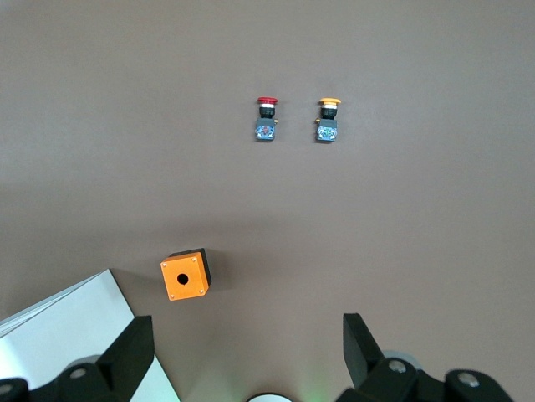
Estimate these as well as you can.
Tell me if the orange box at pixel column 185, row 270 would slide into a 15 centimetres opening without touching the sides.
Yep
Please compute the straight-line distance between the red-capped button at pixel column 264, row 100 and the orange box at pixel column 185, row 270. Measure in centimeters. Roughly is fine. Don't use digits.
Thirty-five centimetres
